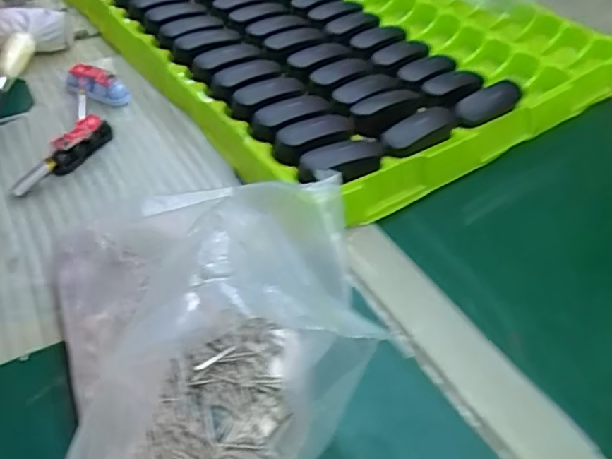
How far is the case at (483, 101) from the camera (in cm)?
44.5
